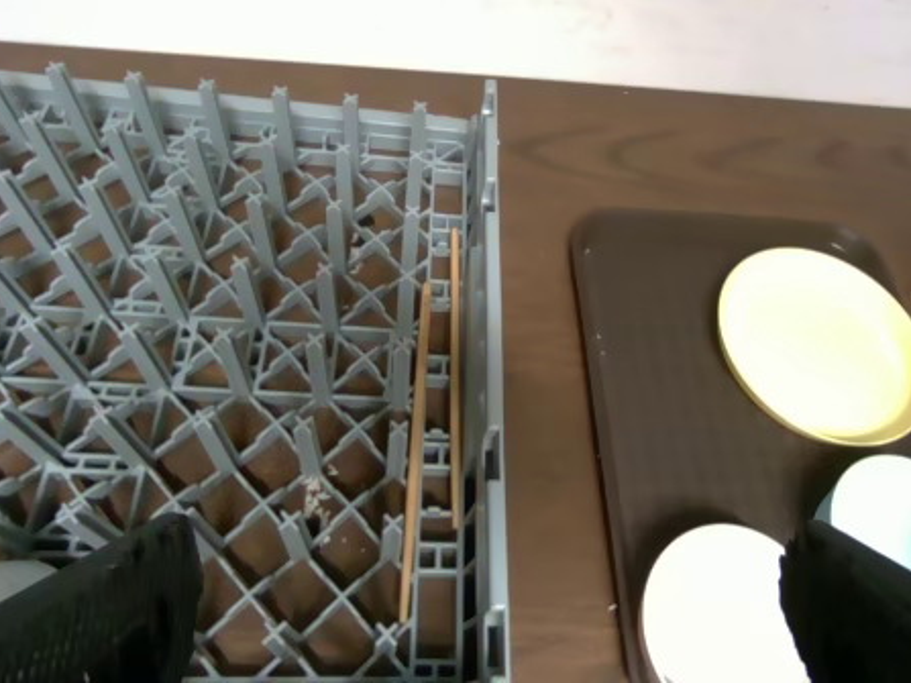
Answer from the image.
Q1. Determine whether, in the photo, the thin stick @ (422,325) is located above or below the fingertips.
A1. above

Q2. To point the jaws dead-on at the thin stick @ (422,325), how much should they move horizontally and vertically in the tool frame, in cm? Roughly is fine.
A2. 5 centimeters left, then 15 centimeters down

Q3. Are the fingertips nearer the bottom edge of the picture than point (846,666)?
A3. no

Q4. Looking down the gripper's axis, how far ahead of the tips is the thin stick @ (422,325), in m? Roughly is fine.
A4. 0.37 meters

